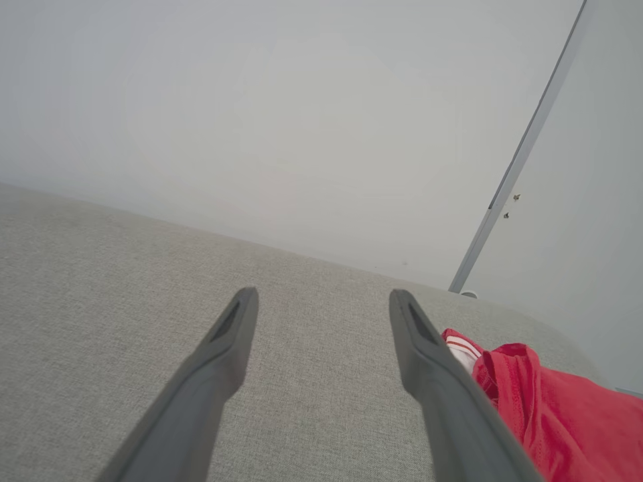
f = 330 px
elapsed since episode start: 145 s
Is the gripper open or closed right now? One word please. Open
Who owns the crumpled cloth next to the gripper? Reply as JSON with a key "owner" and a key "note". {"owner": null, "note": "can't tell who owns it from a photo"}
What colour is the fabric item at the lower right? It's mostly red, with some white at one end.
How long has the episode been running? It's been running for 145 s.
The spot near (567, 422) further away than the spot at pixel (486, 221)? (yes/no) No.
